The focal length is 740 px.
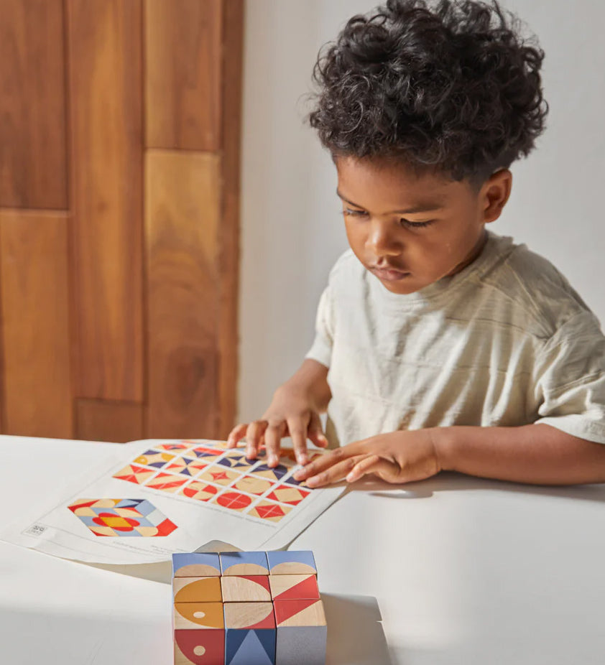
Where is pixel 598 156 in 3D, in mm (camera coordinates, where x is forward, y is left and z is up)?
(1301, -518, 308)

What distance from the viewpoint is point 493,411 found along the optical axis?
910 millimetres

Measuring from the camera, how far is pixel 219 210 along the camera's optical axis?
1.55m

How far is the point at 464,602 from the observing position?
1.82 ft

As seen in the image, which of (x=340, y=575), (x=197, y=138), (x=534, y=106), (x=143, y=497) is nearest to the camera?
(x=340, y=575)

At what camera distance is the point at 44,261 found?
1.63 meters

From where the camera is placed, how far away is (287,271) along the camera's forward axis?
64.4 inches

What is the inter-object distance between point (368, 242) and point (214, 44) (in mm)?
824

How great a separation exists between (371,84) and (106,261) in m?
0.96

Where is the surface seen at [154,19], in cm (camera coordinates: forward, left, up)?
(145, 29, 61)

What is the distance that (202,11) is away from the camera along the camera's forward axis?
1.44m

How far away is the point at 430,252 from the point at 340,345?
0.88ft

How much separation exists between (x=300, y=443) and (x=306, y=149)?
859 mm

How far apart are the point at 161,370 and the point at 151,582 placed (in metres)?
1.14

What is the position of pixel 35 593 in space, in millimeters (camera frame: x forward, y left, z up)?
(545, 196, -192)

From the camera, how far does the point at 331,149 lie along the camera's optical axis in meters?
0.85

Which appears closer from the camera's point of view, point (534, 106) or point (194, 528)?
point (194, 528)

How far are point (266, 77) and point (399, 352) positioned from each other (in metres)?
0.79

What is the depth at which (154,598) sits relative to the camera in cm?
54

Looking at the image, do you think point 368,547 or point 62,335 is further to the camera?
point 62,335

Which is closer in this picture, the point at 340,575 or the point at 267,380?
the point at 340,575

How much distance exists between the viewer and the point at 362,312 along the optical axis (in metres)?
1.03

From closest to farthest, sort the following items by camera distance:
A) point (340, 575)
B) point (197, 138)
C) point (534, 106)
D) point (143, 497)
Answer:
point (340, 575) → point (143, 497) → point (534, 106) → point (197, 138)
